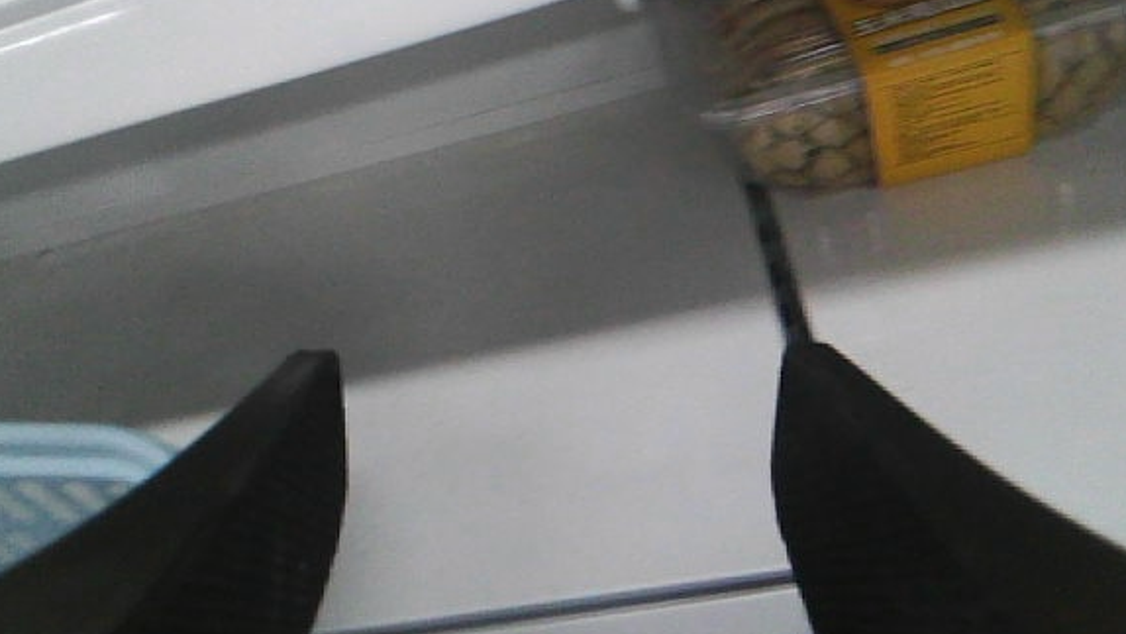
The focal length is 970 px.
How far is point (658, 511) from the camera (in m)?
0.414
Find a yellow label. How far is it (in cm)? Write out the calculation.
Location: (938, 40)
Opposite edges: (855, 60), (1017, 5)
Apparent size = √((1017 − 855)² + (60 − 5)²) = 171 px
Real size ≈ 7.3 cm
Depth = focal length × real size ÷ apparent size = 970 × 7.3 ÷ 171 = 41.4 cm
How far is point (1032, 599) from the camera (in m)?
0.066
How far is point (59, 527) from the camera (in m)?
0.356
